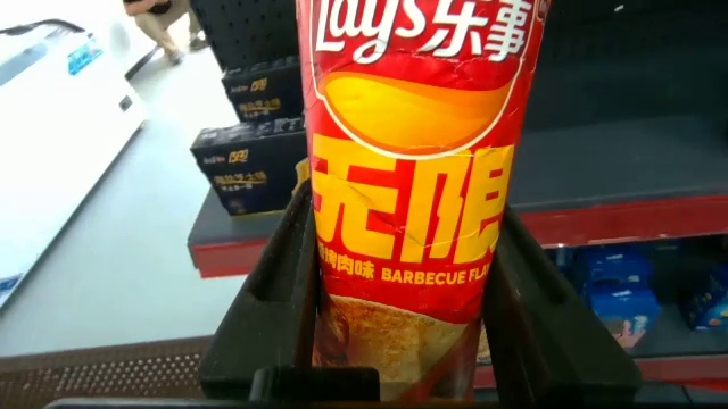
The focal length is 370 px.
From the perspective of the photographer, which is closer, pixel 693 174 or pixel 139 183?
pixel 693 174

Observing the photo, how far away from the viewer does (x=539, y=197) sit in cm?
38.6

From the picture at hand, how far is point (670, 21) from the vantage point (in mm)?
513

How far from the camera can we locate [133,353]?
0.40 m

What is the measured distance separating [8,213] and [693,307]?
231.9cm

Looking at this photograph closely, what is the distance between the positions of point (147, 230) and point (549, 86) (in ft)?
5.79

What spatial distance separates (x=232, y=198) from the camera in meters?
0.42

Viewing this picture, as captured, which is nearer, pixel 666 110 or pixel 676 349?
pixel 666 110

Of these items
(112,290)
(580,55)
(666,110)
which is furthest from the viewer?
(112,290)

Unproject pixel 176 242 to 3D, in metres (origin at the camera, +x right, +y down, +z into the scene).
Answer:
(-0.836, 0.155, 1.639)

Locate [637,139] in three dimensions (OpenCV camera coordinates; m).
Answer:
(0.311, -0.078, 0.420)

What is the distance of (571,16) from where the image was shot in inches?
20.25

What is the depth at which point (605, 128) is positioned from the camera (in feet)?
1.45

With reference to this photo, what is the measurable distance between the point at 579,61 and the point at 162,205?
1.82 meters

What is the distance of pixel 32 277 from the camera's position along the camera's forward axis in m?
1.59

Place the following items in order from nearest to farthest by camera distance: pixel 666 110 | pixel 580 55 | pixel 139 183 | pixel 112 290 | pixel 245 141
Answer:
pixel 245 141 → pixel 666 110 → pixel 580 55 → pixel 112 290 → pixel 139 183

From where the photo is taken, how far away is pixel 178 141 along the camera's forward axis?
2.12 metres

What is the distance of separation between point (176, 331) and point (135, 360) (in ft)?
3.49

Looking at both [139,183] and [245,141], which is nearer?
[245,141]

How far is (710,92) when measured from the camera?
454 millimetres

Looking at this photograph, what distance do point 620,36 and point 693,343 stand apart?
0.53 m

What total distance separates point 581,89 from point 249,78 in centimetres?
44.6

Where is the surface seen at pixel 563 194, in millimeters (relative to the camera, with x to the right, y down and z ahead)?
(205, -13, 382)
